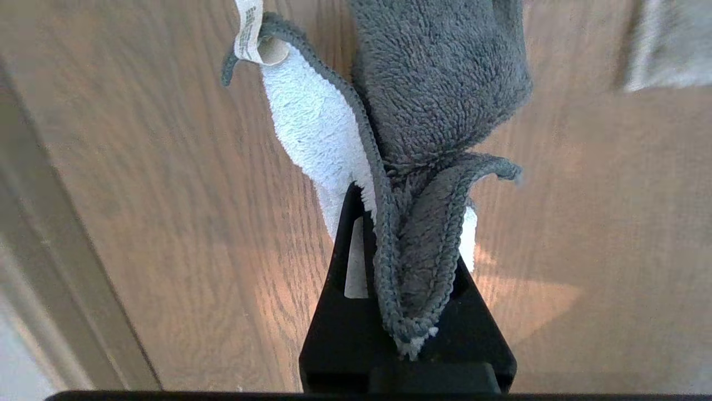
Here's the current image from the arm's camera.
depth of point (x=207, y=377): 394 millimeters
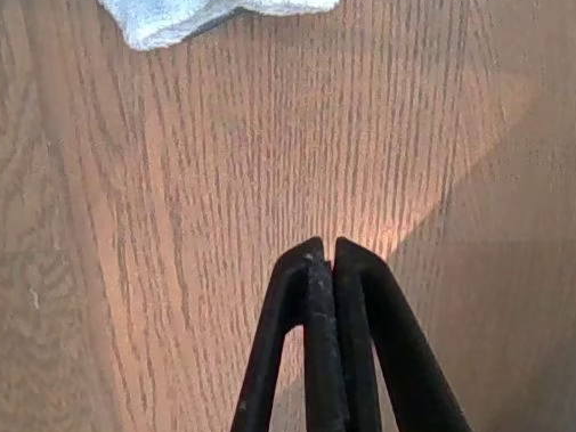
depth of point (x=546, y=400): 557 millimeters
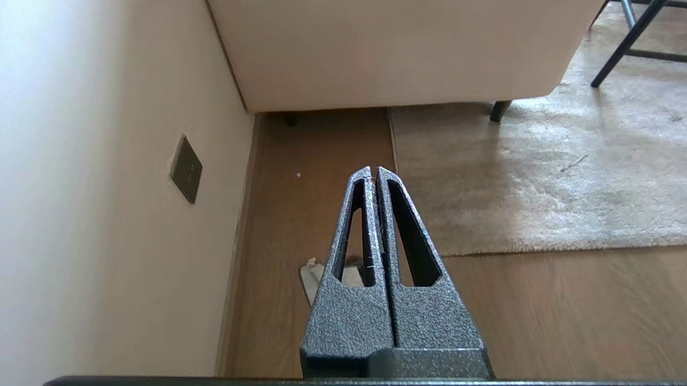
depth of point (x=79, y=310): 345 millimeters
